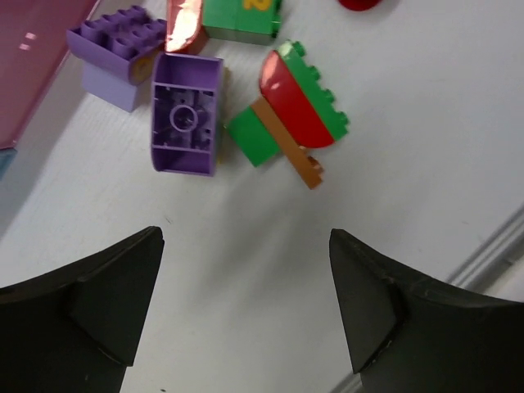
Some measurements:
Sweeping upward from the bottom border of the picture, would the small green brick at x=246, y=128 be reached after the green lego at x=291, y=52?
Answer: No
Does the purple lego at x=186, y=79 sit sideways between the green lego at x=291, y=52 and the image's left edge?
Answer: Yes
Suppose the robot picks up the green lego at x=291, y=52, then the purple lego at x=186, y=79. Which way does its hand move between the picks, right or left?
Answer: Left
